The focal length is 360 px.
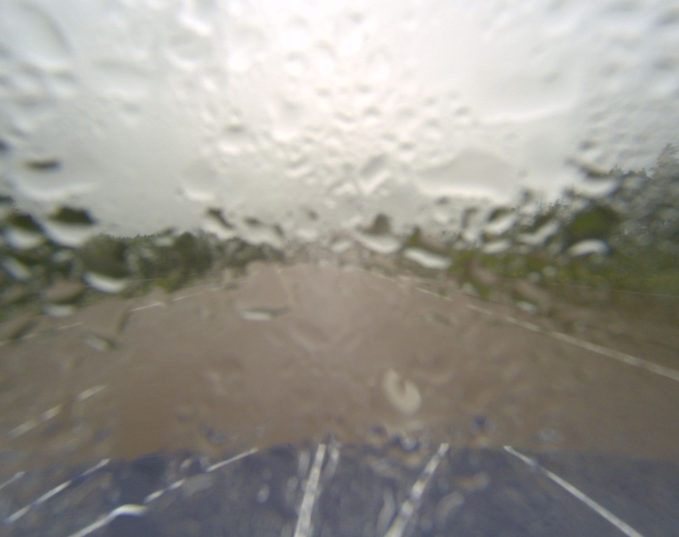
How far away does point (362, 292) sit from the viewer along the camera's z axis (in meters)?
17.5

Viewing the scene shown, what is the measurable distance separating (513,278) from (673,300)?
5.47 m

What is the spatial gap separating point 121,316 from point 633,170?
284 ft

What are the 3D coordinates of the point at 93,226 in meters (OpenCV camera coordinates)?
(-35.35, -6.05, 49.96)

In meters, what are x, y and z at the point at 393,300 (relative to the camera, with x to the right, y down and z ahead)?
(2.03, 1.22, 14.07)

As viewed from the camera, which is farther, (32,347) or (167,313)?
(167,313)

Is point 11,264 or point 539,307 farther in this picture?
point 11,264

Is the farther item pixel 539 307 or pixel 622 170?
pixel 622 170

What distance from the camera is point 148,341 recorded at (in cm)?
774

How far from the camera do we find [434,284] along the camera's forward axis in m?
18.9

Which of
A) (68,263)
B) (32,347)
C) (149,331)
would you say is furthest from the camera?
(68,263)

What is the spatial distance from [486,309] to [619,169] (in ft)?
271

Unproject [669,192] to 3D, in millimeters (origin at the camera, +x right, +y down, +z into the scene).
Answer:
(52382, -12096, 60207)

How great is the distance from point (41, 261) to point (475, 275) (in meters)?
53.6

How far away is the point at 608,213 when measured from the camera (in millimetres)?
69639

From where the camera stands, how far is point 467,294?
14.3m

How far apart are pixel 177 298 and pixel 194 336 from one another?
9.64 metres

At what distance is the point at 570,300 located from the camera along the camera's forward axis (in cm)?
838

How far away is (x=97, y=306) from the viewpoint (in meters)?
14.5

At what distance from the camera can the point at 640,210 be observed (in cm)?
6250

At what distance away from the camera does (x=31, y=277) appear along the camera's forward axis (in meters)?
43.0

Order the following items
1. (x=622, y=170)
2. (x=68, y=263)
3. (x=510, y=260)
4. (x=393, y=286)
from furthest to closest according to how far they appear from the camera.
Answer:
(x=622, y=170) > (x=68, y=263) > (x=393, y=286) > (x=510, y=260)

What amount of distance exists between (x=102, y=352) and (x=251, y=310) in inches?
216
